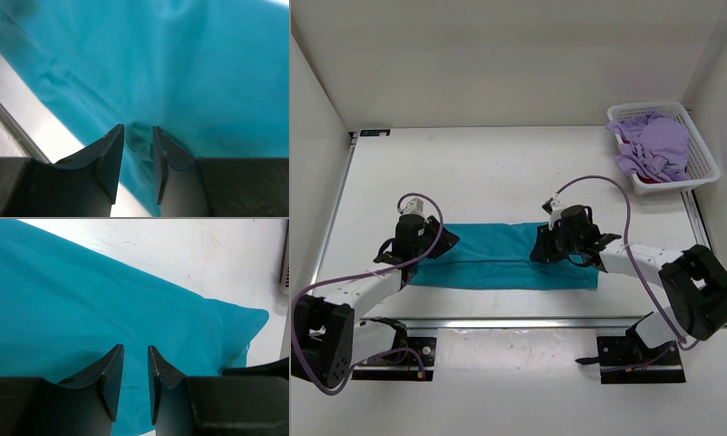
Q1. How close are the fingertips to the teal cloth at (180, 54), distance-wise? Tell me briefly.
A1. 7.6 cm, roughly.

